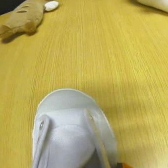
### The brown plush toy seen at column 26, row 16 is how far from the camera? Give it in cm. No need to be exact.
37 cm

### camera to point column 116, row 86 distance pls
Give it in cm. No need to be exact.
24 cm

### In this picture, how far from the camera is point column 138, row 82? Give it in cm. No need to be exact.
24 cm

